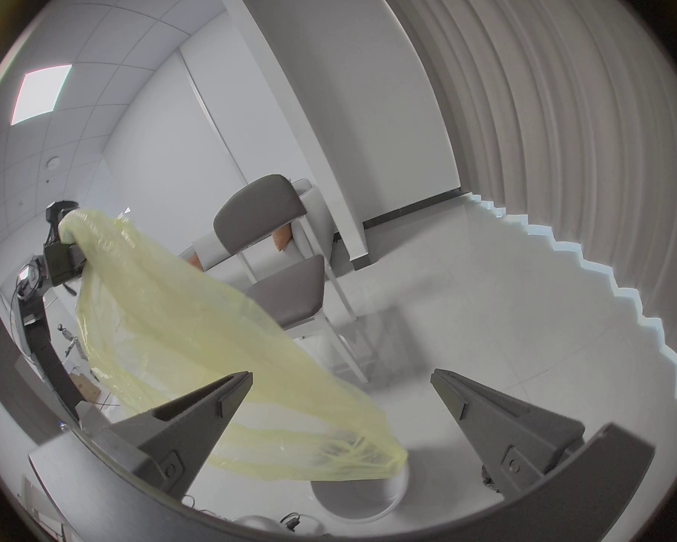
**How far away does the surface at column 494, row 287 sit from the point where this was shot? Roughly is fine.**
0.8 meters

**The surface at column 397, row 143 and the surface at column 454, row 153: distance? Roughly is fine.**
0.6 meters

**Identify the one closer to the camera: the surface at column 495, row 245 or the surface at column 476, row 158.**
The surface at column 495, row 245

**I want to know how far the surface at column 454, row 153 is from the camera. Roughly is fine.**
1.5 meters

